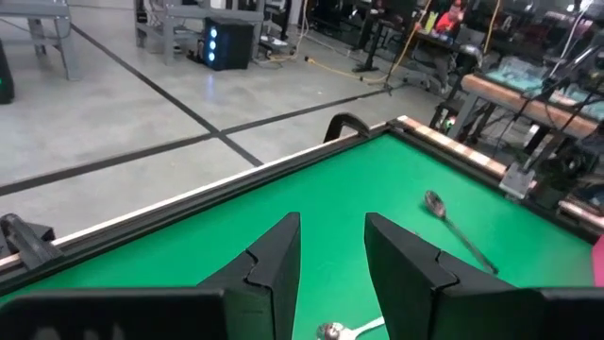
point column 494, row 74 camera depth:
194 centimeters
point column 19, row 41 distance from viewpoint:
228 centimeters
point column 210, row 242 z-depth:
37 centimeters
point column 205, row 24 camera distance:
303 centimeters
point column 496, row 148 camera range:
263 centimeters
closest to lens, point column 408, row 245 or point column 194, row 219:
point column 408, row 245
